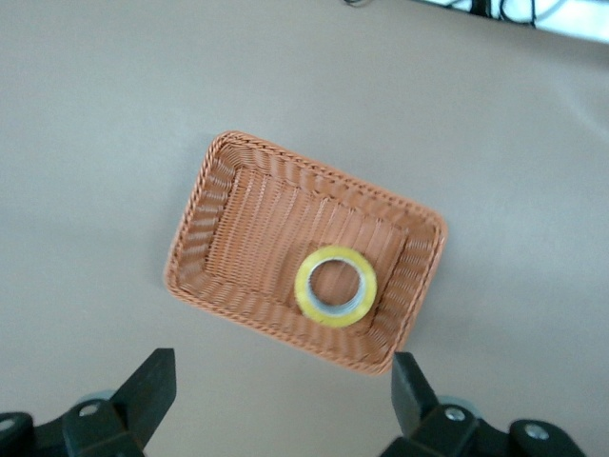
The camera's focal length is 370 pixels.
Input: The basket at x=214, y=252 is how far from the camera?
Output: 56.7cm
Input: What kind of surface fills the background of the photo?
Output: A smooth, plain grey surface
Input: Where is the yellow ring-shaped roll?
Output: Inside the woven basket
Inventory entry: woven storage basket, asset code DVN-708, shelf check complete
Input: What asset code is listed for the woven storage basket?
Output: DVN-708
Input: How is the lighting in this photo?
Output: The lighting is soft and fairly even, with only faint shadows.
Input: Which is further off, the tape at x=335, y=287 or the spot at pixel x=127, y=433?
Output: the tape at x=335, y=287
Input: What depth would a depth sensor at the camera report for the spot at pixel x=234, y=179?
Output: 55.8cm
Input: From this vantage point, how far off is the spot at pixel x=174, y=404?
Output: 58.4cm
